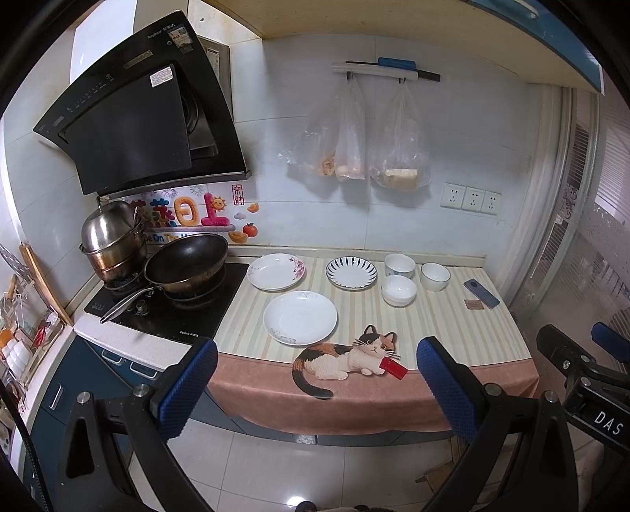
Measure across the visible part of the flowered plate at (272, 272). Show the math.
True span ≈ 21.3 cm
Opposite edges: (248, 278), (303, 265)
Span in pixels = √((303 − 248)² + (278 − 265)²) = 57 px
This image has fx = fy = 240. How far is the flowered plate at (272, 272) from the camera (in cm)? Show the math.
Depth = focal length × true span / span in pixels = 240 × 21.3 / 57 = 89.7 cm
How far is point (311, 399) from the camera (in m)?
0.51
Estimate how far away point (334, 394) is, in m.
0.52
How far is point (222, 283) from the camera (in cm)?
83.6
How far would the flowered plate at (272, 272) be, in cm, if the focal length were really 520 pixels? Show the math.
Depth = focal length × true span / span in pixels = 520 × 21.3 / 57 = 194.3 cm
